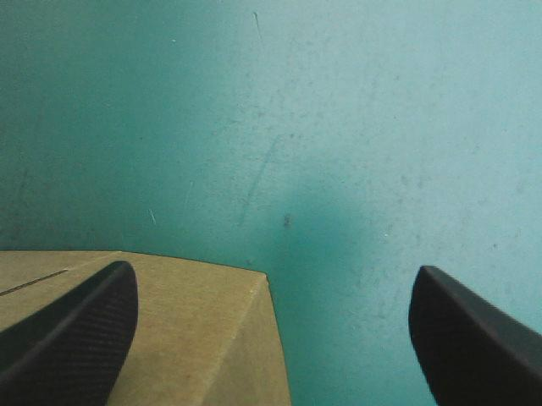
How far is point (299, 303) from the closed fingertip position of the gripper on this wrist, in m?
0.17

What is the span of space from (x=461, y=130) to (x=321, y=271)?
0.13 metres

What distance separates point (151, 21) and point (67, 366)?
0.27 m

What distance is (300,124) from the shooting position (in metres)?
0.28

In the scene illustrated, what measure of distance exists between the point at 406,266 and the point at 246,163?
126mm

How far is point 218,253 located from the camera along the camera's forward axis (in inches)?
11.32

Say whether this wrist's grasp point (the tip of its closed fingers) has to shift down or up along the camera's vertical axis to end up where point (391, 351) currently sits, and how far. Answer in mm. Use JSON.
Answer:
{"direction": "down", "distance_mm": 77}

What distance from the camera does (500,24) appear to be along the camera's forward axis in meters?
0.27

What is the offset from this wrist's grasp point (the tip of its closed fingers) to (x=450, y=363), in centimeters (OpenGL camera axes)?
(4.1, -1.0, 2.3)

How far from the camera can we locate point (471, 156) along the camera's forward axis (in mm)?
272

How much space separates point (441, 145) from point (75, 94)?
0.26 metres

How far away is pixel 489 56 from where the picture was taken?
27.3cm

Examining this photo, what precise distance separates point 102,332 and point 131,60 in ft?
0.79

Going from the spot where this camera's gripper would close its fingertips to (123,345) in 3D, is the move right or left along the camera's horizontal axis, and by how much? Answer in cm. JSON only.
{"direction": "left", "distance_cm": 4.0}

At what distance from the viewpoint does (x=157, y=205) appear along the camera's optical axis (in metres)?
0.29

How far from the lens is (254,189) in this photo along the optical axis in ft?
0.94

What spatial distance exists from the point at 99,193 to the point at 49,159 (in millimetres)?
45

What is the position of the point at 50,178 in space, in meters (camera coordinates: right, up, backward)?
(-0.157, 0.004, -0.302)

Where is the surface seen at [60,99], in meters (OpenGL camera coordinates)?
(-0.150, 0.060, -0.303)

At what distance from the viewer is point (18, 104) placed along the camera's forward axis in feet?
1.01

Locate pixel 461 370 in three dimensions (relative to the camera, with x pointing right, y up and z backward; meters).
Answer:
(0.043, -0.042, -0.094)

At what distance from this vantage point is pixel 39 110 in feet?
1.00
